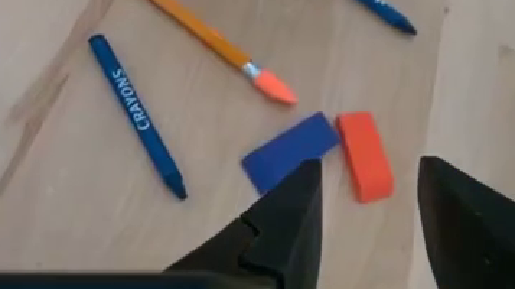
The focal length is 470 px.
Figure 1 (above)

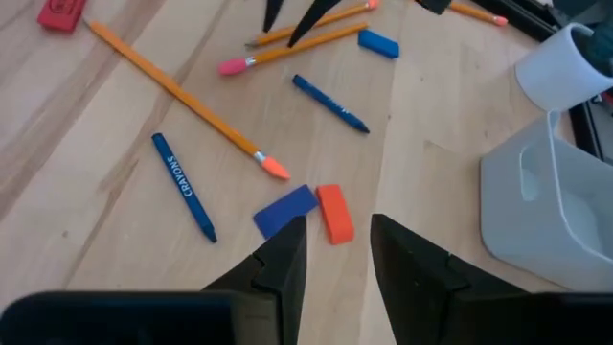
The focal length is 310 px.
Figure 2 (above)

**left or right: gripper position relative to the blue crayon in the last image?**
right

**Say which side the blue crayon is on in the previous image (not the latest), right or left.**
left

